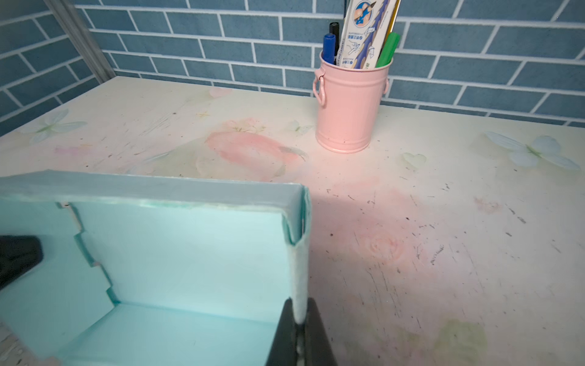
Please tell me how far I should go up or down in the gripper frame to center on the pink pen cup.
up by 3.1 inches
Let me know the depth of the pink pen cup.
10.3 inches
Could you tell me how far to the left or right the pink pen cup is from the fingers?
right by 2.9 inches
